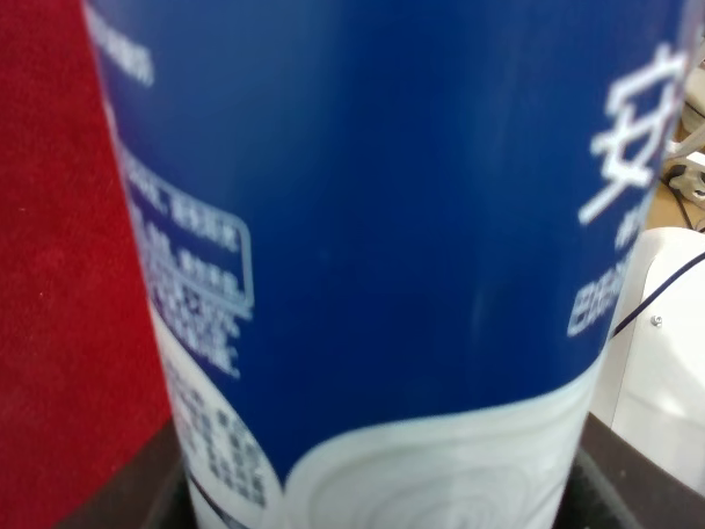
Work out how far pixel (487, 490) is from the camera's viewpoint. Reply in plain English.
Estimated at 3 in.

Work out how far pixel (510, 86) is from the camera's viewpoint. Reply in plain English.
Estimated at 2 in.

Work out how far pixel (106, 372) is from the camera's viewpoint. Reply in plain English.
Estimated at 15 in.

Work out how far pixel (146, 352) is from the camera's viewpoint. Reply in plain English.
Estimated at 15 in.

Work out how far pixel (46, 217) is from the camera's viewpoint. Reply in plain English.
Estimated at 15 in.

